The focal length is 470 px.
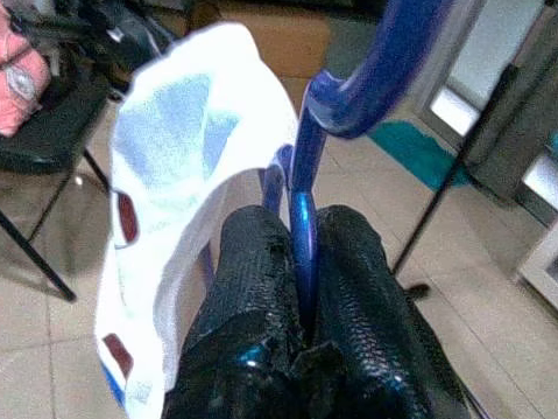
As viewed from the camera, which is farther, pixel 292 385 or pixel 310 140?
pixel 310 140

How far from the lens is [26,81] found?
0.931m

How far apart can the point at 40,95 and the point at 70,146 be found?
0.631 ft

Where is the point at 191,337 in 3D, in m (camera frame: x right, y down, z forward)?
(-0.013, 0.020, 0.072)

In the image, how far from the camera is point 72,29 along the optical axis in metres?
0.272

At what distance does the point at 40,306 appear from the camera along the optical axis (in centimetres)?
108.8

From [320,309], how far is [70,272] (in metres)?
1.247

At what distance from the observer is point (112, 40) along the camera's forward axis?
26.6cm

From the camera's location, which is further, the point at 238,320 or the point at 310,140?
the point at 310,140

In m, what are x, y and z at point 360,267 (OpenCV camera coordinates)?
(0.012, 0.008, 0.069)

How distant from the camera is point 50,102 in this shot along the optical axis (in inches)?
40.19

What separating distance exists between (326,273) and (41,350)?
1.115 metres

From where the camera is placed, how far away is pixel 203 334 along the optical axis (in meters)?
0.068

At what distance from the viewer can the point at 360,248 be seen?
75 millimetres

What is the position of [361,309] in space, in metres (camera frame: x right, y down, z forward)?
(0.011, 0.013, 0.063)

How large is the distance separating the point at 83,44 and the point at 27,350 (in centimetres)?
93.3

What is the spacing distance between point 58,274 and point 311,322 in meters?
1.246

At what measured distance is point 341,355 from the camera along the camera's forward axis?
60 millimetres

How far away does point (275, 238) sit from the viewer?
0.269ft

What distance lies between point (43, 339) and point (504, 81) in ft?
3.635
